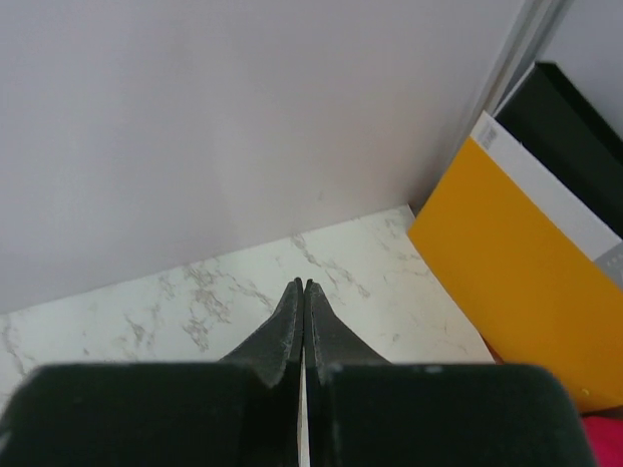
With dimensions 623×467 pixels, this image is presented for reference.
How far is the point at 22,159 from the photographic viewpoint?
353mm

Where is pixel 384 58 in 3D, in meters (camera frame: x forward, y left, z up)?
(0.391, -0.073, 0.174)

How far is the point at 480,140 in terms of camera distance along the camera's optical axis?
1.463 feet

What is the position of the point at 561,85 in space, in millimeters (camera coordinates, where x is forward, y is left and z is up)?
(363, -233, 138)

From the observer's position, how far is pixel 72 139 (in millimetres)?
353

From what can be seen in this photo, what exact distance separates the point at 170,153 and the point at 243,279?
0.232m

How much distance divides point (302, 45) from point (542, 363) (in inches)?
17.56

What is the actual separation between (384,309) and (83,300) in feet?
1.404

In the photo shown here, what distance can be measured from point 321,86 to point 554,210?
26.5cm

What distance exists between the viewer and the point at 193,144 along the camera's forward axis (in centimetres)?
40.3

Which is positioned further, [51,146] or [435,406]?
[51,146]

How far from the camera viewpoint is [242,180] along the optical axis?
473 mm

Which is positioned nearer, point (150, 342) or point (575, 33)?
point (575, 33)

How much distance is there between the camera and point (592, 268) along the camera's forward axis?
1.233 feet

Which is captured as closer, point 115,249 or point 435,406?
point 435,406

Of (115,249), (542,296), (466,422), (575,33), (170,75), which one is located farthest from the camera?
(115,249)

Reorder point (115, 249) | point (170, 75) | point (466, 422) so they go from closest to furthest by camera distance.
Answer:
1. point (466, 422)
2. point (170, 75)
3. point (115, 249)

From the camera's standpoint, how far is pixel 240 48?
1.093ft

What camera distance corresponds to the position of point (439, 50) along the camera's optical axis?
1.328 ft

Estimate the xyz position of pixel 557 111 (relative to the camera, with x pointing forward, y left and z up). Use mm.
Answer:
(367, -231, 115)

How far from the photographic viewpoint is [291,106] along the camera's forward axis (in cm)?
40.3

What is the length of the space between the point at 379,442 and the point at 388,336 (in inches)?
20.82

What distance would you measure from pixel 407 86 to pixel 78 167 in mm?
351
